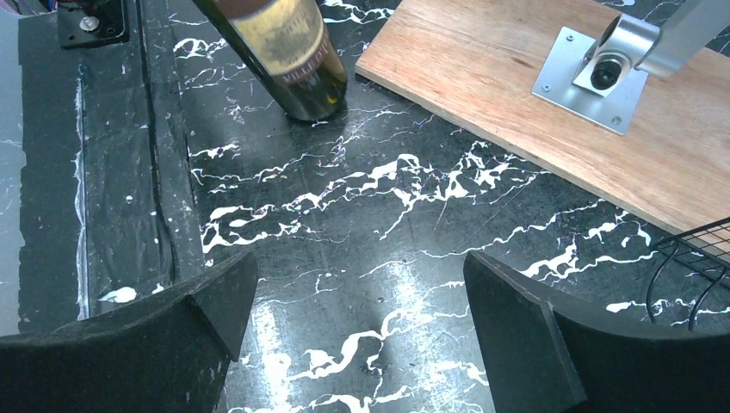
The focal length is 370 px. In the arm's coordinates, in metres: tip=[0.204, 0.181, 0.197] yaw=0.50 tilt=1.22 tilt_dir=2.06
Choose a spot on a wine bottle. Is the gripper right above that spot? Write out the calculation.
Wine bottle: pixel (293, 52)
Where the gripper would land: (354, 305)
Error right in the image ≈ -0.048 m
Error up in the image ≈ 0.179 m
Image right, in the arm's axes = (cos(yaw), sin(yaw)) = (cos(0.50), sin(0.50)) = (0.878, 0.479)
Image up, in the arm's axes = (-sin(yaw), cos(yaw)) = (-0.479, 0.878)
Move = error right × image right + error up × image up = -0.048 × (0.878, 0.479) + 0.179 × (-0.479, 0.878) = (-0.128, 0.134) m
Target = tip + move = (0.204, 0.181) + (-0.128, 0.134) = (0.076, 0.315) m
Distance to move = √((-0.128)² + 0.134²) = 0.185 m
Lined up (within 0.02 m)? 0.185 ≥ 0.02, so no
